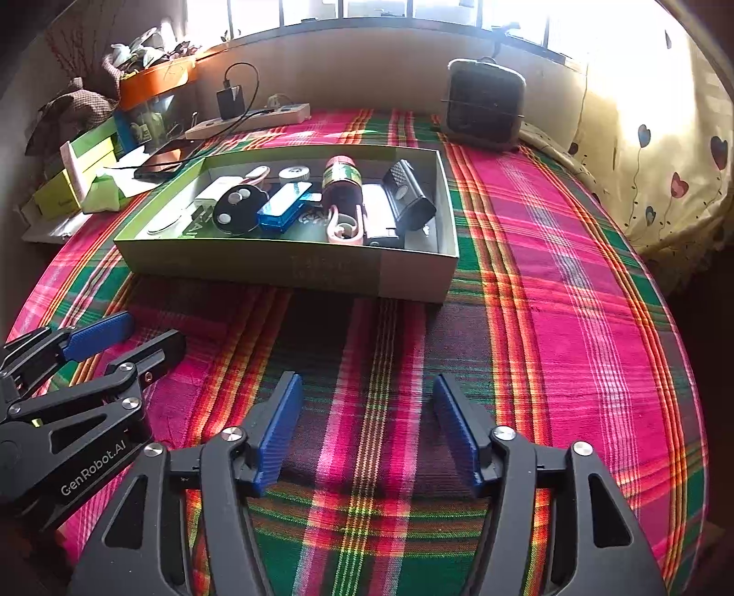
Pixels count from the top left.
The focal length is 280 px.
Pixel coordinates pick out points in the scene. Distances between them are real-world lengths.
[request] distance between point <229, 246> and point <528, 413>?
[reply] 7 in
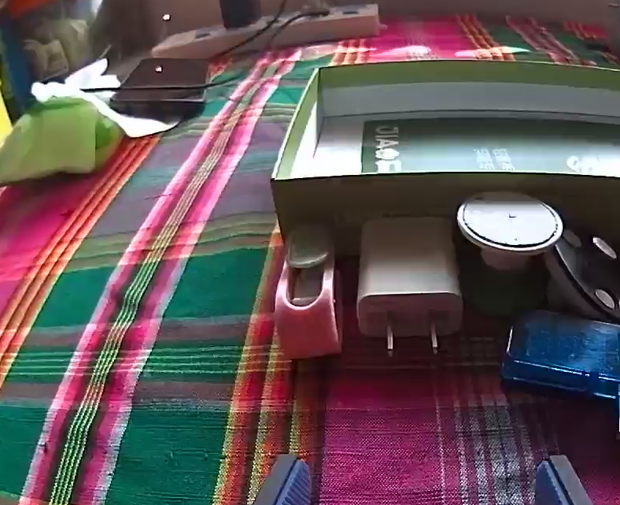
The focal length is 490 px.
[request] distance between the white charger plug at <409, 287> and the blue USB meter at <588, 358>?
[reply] 2 in
